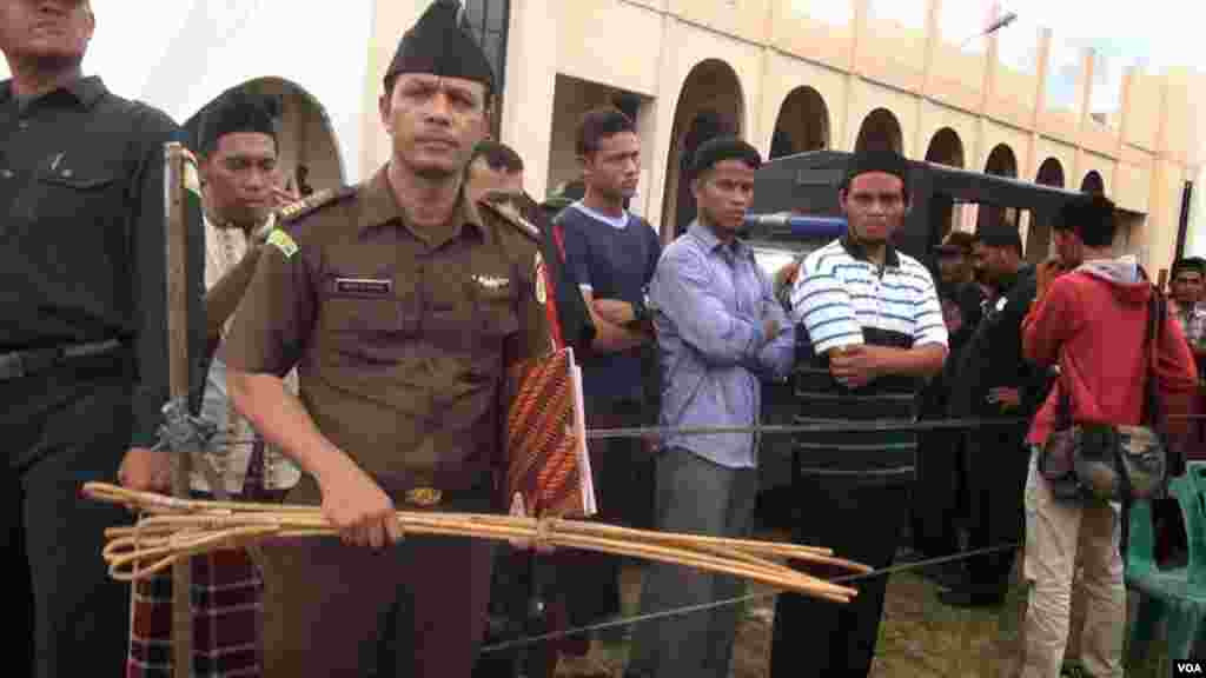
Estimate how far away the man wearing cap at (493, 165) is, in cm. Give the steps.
Edge pixels: (488, 139), (488, 196)
Real size ~ 20.5 cm
Size in the image = 196 - 139 = 57 px
Focal length ~ 1140 px
Distance = focal length * real size / size in the image = 1140 * 20.5 / 57 = 410.0 cm
